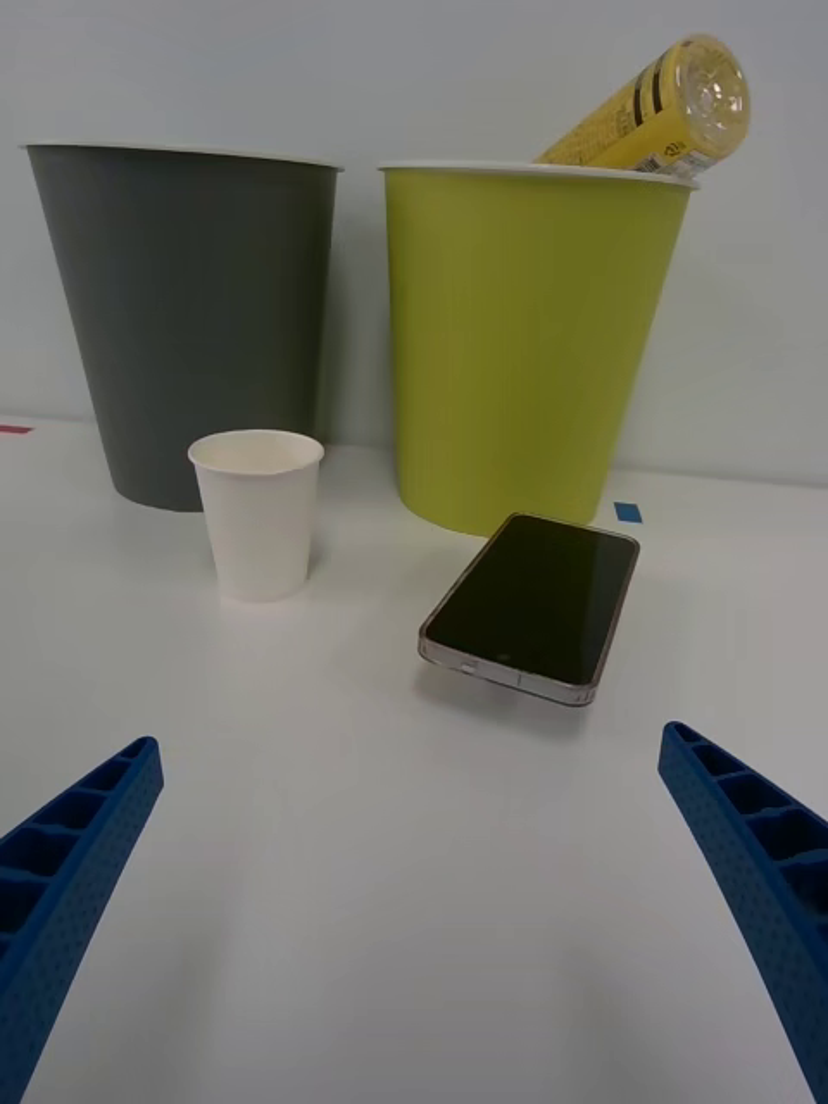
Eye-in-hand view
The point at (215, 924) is 0.0 cm above the table.
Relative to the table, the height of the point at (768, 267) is 18.1 cm.
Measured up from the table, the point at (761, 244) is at 19.7 cm.
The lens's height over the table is 20.9 cm.
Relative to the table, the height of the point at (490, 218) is 20.4 cm.
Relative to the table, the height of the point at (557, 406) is 9.8 cm.
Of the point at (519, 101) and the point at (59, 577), the point at (519, 101) is higher.
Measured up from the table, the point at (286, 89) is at 28.0 cm.
